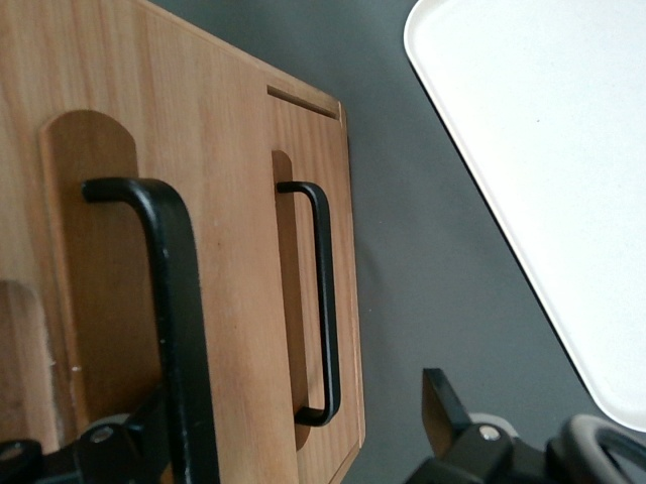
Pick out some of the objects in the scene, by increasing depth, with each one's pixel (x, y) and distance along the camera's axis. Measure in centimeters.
wooden cabinet: [90, 88]; 14.1 cm
white tray: [543, 102]; 29.9 cm

